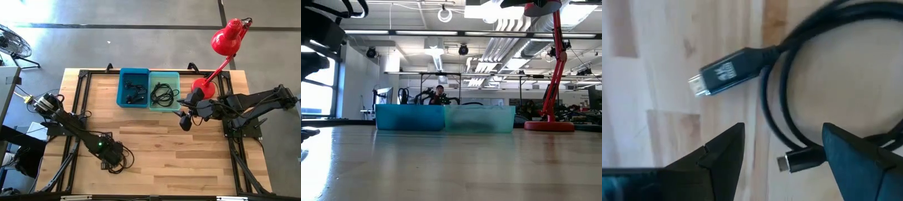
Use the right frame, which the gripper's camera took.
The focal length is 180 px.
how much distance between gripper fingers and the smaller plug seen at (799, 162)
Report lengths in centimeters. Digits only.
4.1
